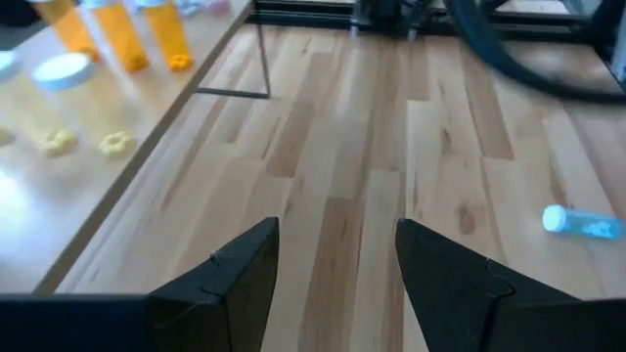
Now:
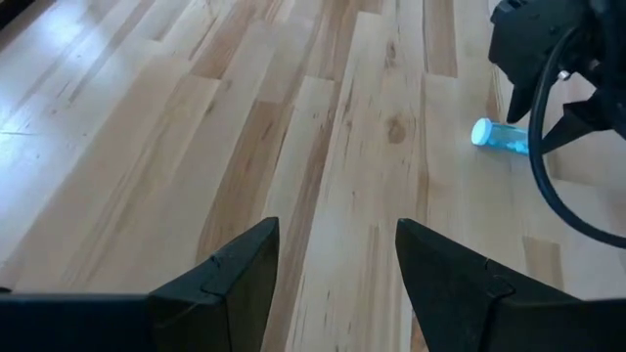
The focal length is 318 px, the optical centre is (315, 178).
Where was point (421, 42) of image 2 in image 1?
[472, 126]
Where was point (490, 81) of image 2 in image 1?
[549, 164]
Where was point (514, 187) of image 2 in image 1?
[601, 275]
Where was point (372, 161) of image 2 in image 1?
hidden
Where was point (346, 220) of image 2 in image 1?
hidden
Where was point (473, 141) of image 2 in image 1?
[547, 227]
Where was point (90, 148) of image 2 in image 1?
[184, 254]
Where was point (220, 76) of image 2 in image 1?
[292, 174]
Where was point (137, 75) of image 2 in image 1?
[218, 179]
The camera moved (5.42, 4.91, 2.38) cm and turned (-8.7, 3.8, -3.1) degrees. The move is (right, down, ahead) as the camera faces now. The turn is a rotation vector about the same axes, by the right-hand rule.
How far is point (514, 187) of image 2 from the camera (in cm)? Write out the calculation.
Match in image 1: (601, 275)
Lens distortion: small
With the camera's turn undone = (601, 275) rotated by (8.7, -3.8, 3.1) degrees = (552, 234)
Disparity in y = 234 − 187 = 47 px
Pixels from centre = 234 − 178 = 56 px
Depth = (focal length × move down − pixels from centre × move ahead) / disparity = (318 × 4.91 − 56 × 2.38) / 47 = (1561.38 − 133.28) / 47 = 1428.1 / 47 = 30.4 cm
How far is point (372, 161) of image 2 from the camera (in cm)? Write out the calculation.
Match in image 1: hidden, so can't triangulate
Depth ≈ 30.3 cm
